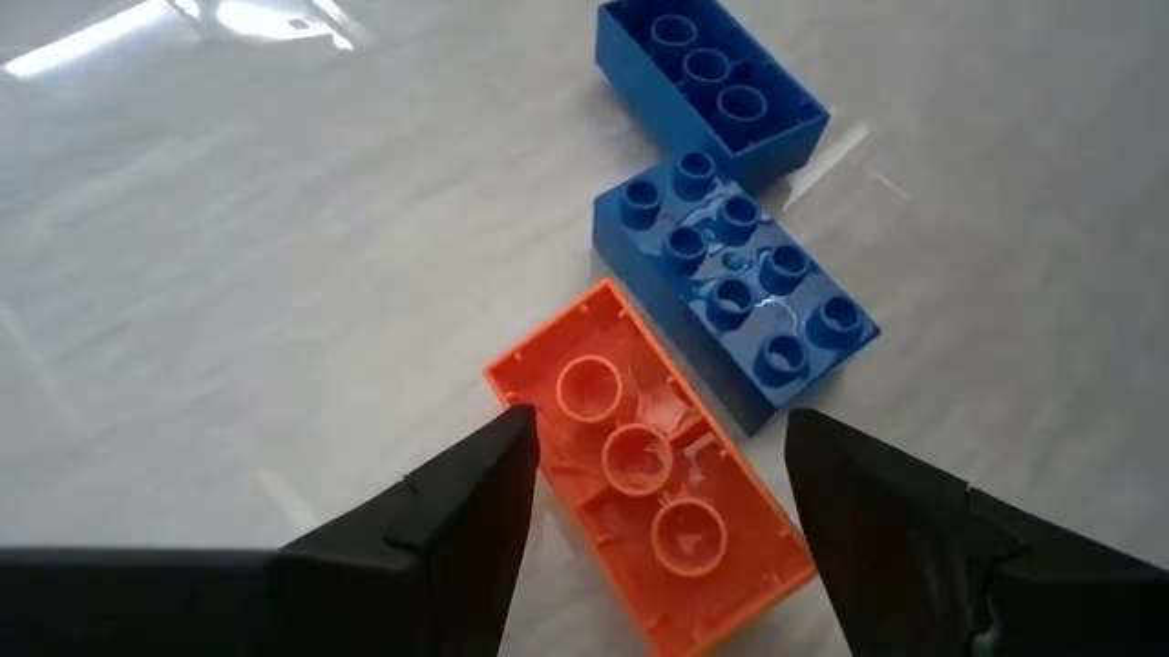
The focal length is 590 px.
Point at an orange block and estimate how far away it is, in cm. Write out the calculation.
Position in the image: (696, 541)
Opposite edges: (540, 329), (748, 620)
Size in the image = sqrt((748 - 540)^2 + (620 - 329)^2) = 358 px
Actual size: about 6.4 cm
Distance from the camera = focal length * actual size / size in the image = 590 * 6.4 / 358 = 10.5 cm
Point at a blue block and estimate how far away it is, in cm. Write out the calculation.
Position in the image: (707, 92)
Opposite edges: (652, 135), (750, 36)
Size in the image = sqrt((750 - 652)^2 + (135 - 36)^2) = 139 px
Actual size: about 3.6 cm
Distance from the camera = focal length * actual size / size in the image = 590 * 3.6 / 139 = 15.3 cm
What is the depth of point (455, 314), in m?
0.149
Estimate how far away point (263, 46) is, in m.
0.187
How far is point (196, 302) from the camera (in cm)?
14.8
